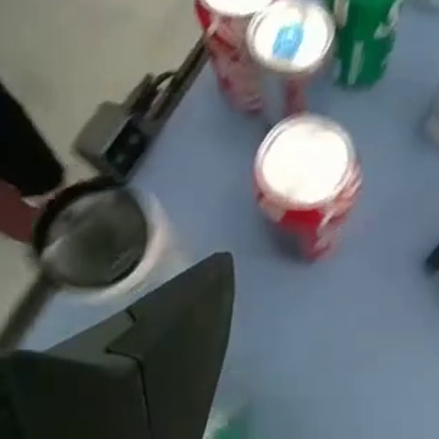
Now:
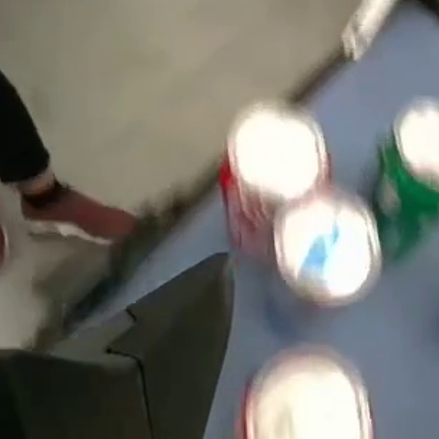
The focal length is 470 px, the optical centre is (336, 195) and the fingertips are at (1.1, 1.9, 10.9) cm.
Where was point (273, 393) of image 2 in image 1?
[272, 148]
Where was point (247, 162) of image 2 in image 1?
out of view
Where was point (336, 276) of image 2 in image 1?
[303, 52]
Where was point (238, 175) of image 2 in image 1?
[210, 9]
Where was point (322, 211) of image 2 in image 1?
[281, 7]
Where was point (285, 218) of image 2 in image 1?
[253, 25]
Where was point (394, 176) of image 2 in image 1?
out of view
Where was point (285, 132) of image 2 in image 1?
out of view
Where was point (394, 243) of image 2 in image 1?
[360, 60]
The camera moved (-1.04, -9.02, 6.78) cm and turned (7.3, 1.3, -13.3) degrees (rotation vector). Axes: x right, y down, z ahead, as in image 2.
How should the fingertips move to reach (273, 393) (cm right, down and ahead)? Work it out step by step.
In image 1: (272, 148)
Lens distortion: small
Without the rotation = (272, 148) rotated by (-7.3, -1.3, 13.3) degrees = (267, 193)
Parallax in y = 193 - 393 = -200 px
Pixels from centre = 193 - 195 = -2 px
Depth = (focal length * move down - pixels from centre * move ahead) / parallax = (470 * (-9.02) - (-2) * 6.78) / (-200) = (-4239.4 - (-13.56)) / (-200) = -4225.84 / (-200) = 21.1 cm
Right of the camera = (x - centre x) * depth / focal length = (273 - 336) * 21.1 / 470 = -2.8 cm
Down from the camera = (y - centre y) * depth / focal length = (393 - 195) * 21.1 / 470 = 8.9 cm
Offset = (right, down, depth) - fingertips = (-2.8, 8.9, 21.1) - (1.1, 1.9, 10.9) = (-3.9, 7.0, 10.2) cm
Between the fingers? no
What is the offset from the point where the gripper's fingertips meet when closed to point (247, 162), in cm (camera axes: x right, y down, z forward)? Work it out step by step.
In image 1: out of view, so can't triangulate
Depth by eye ~ 25.1 cm
Right of the camera = (x - centre x) * depth / focal length = (247 - 336) * 25.1 / 470 = -4.8 cm
Down from the camera = (y - centre y) * depth / focal length = (162 - 195) * 25.1 / 470 = -1.8 cm
Offset = (right, down, depth) - fingertips = (-4.8, -1.8, 25.1) - (1.1, 1.9, 10.9) = (-5.9, -3.7, 14.2) cm
Between the fingers? no
